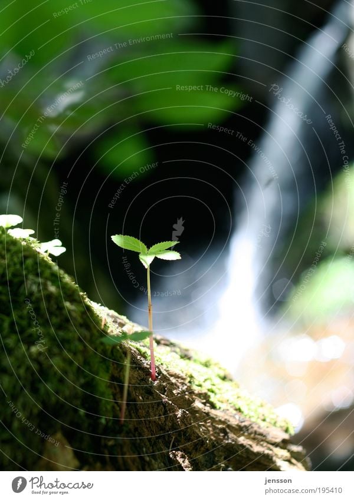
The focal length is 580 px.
**Question:** From end to end, how long is the thin stalk @ 150,328? (Unit: cm) Return JSON.
**Answer:** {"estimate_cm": 4.9}

**Question:** The young plant sprout @ 147,262 — real length? (Unit: cm) Return JSON.
**Answer:** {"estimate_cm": 5.8}

